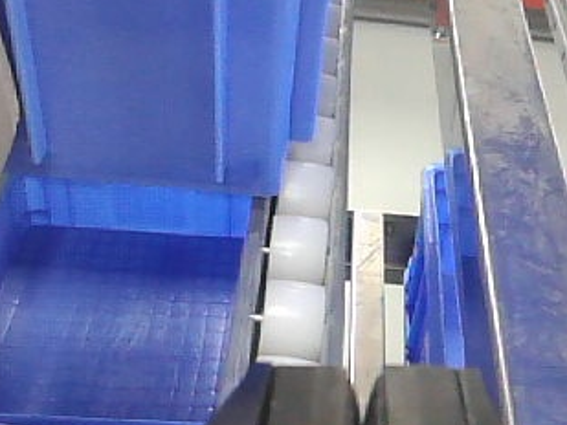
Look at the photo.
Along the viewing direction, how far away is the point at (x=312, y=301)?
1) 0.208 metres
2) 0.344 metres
2)
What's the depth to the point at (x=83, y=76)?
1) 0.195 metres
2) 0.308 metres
2)
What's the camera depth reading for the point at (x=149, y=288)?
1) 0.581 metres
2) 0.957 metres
2)
